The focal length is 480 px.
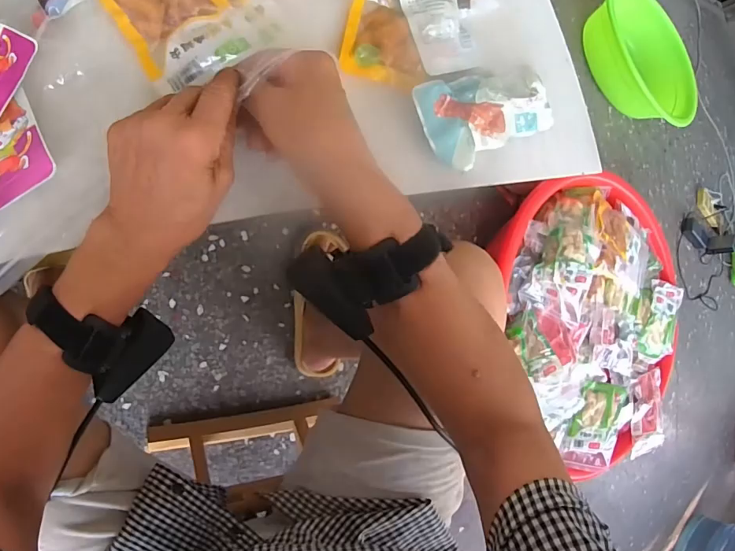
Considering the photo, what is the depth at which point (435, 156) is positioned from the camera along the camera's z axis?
0.39 meters

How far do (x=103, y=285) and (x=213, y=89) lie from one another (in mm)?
133

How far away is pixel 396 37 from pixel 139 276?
282mm

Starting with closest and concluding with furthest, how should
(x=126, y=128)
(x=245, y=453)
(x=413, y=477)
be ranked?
(x=126, y=128), (x=413, y=477), (x=245, y=453)

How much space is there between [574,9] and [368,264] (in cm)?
141.4

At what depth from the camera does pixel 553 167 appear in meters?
0.47

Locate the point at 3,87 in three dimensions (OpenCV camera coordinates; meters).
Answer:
(-0.240, -0.128, 0.237)

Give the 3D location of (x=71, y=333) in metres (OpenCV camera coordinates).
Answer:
(-0.172, 0.035, 0.243)

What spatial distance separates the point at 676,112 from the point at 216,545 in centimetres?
157.4

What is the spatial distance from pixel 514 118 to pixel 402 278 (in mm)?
240

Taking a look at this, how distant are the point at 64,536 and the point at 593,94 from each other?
4.859 feet

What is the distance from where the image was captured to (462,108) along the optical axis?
0.40 meters

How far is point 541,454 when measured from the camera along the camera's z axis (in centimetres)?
30.4

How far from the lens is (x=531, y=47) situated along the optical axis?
47.0 cm

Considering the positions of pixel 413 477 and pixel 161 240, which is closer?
pixel 161 240

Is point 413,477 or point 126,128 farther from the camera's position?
point 413,477

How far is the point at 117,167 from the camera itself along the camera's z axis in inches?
9.92

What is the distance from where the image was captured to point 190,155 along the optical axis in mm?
240

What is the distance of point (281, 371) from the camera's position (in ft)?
2.68

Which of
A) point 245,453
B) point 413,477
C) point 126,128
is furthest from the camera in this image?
point 245,453

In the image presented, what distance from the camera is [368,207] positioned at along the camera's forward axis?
0.28m

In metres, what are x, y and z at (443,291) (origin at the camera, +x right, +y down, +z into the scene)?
(0.047, 0.010, 0.295)
